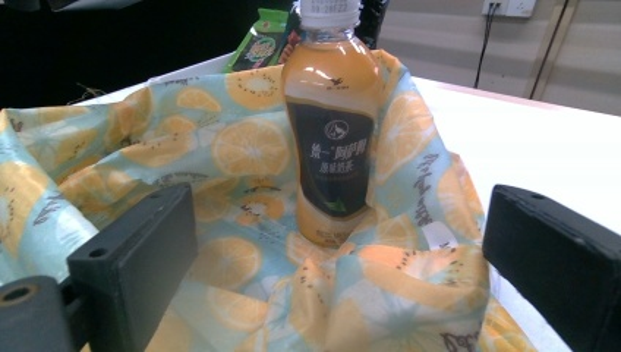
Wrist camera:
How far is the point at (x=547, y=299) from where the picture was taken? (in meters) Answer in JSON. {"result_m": 0.071}
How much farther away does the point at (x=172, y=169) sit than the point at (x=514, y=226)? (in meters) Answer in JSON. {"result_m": 0.159}
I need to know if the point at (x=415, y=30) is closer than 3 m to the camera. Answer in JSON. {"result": true}
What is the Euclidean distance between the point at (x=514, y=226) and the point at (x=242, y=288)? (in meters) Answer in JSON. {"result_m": 0.173}
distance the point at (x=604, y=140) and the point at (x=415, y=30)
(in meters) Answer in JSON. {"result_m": 1.308}
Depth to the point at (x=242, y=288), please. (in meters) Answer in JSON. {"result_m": 0.210}
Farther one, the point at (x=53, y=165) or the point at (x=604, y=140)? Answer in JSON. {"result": "point at (x=604, y=140)"}
